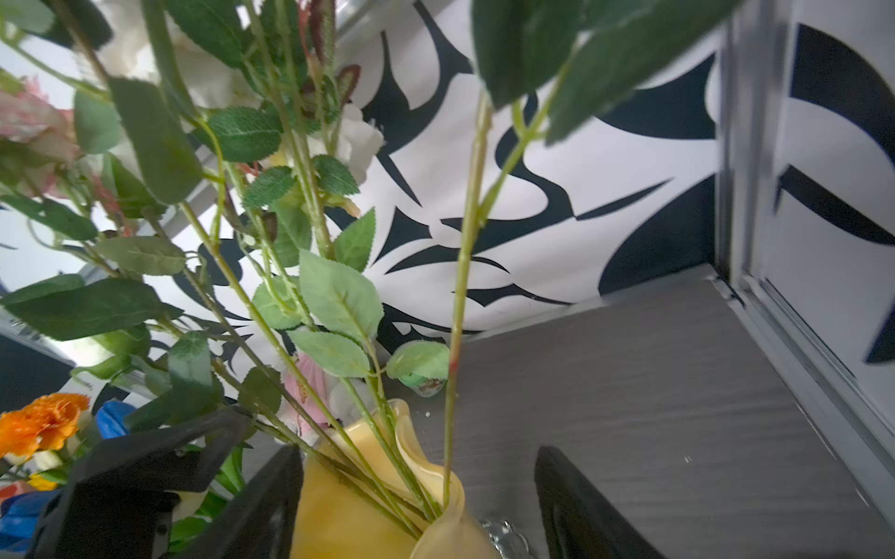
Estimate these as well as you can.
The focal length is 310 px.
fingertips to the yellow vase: 19.4 cm.
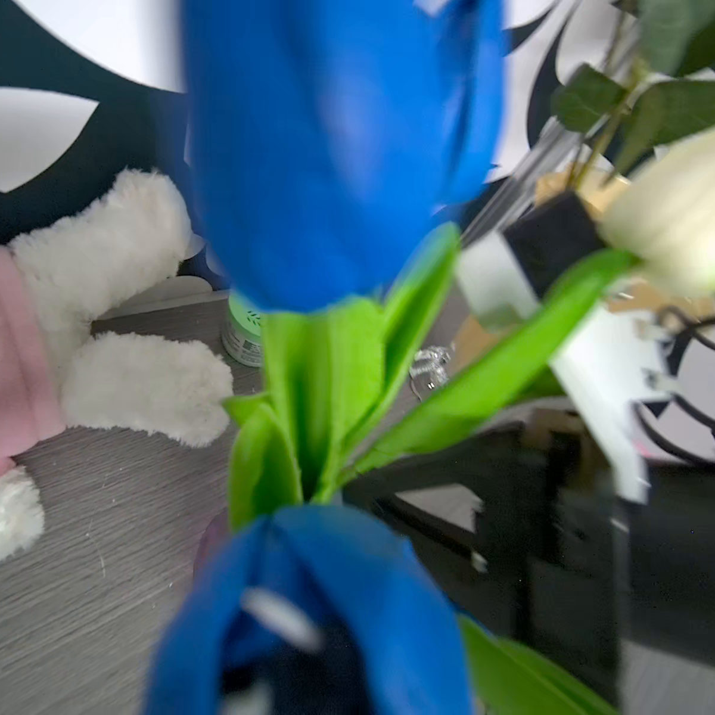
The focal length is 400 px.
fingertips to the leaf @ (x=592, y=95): 27.2 cm.
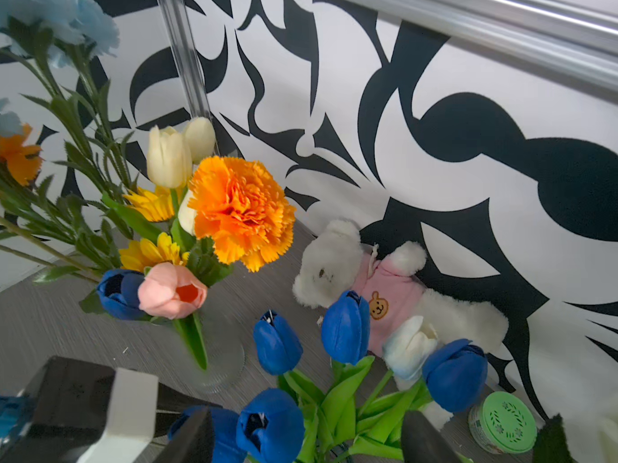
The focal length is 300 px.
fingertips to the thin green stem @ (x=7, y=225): 25.3 cm.
